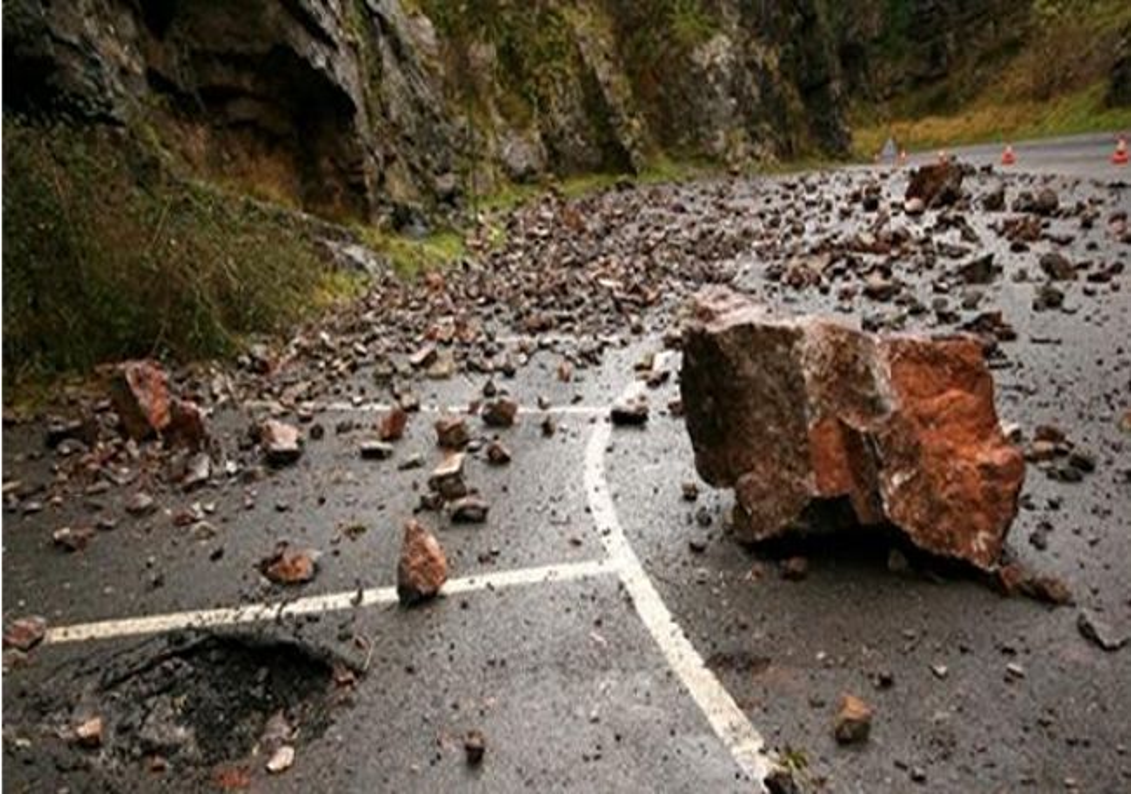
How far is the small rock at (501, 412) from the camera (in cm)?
730.5
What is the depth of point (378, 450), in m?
6.840
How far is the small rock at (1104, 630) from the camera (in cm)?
402.0
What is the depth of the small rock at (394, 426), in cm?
718.4
